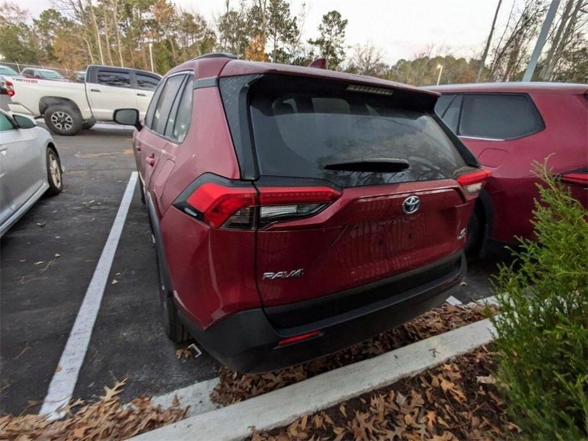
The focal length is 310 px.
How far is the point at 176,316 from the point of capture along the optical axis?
2025 millimetres

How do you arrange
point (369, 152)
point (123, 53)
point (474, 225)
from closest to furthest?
point (369, 152)
point (474, 225)
point (123, 53)

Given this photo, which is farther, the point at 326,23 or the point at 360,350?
the point at 326,23

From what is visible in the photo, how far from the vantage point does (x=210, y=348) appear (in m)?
1.50

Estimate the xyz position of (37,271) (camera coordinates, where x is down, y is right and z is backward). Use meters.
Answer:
(0.50, -2.52, -3.04)

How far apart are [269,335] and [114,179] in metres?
5.97

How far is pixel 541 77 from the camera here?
15578mm

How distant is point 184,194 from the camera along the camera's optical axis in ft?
4.86

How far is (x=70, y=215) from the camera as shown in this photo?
434 cm

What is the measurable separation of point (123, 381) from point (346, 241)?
1664 mm

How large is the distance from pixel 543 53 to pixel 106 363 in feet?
73.2

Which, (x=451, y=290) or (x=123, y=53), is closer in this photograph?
(x=451, y=290)

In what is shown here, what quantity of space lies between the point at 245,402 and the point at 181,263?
827 mm

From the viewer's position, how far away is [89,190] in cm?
539

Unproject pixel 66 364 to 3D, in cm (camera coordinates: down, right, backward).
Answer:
(94, -149, -202)

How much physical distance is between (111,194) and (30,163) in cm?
134

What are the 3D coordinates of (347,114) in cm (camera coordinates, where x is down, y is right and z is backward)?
(-57, 28, -164)

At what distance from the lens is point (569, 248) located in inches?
54.3

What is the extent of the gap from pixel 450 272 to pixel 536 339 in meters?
0.70

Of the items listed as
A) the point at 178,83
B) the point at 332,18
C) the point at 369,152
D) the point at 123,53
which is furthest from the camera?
the point at 123,53

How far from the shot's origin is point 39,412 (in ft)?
5.65

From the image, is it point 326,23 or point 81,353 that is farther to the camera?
point 326,23

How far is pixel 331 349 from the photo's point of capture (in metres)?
1.55
